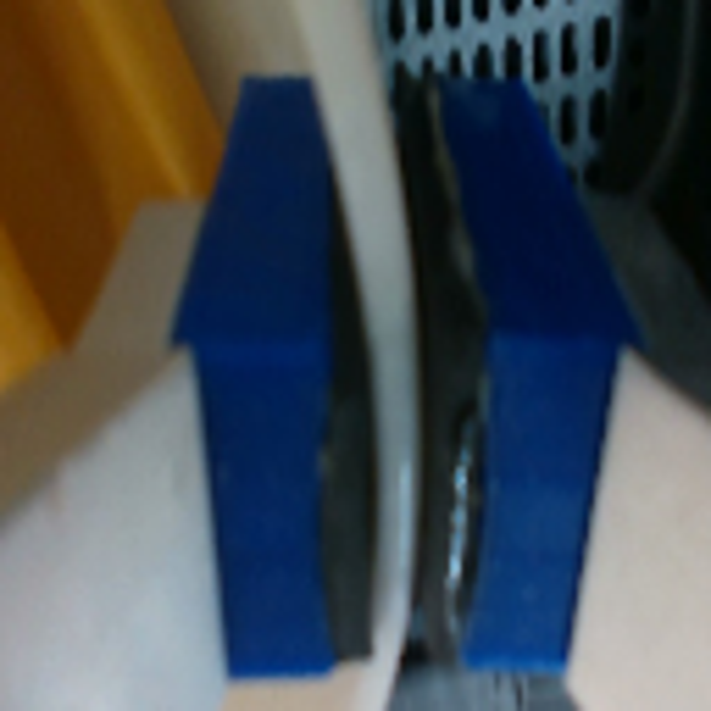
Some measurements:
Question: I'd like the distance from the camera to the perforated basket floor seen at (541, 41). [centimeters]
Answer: about 24.0 cm

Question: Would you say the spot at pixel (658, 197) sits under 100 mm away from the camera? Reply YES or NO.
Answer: NO

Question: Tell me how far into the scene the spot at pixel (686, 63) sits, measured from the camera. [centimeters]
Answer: about 23.4 cm

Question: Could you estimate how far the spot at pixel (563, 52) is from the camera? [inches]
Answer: about 9.5 in

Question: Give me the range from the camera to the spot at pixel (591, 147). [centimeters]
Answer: about 24.8 cm

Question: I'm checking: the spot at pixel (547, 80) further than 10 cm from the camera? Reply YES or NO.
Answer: YES

